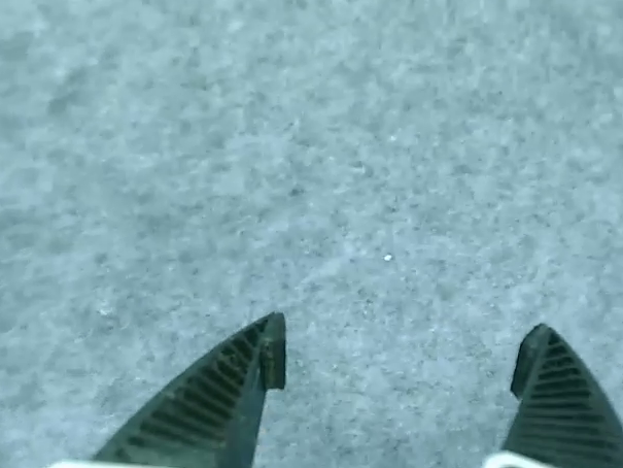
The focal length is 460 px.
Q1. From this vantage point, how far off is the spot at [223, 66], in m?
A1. 0.130

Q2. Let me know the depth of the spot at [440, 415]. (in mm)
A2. 146

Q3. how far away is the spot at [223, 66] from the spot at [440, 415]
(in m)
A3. 0.124

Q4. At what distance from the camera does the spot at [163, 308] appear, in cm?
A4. 13.6

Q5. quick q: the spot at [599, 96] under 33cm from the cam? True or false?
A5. true

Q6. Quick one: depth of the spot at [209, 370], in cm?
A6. 9.7

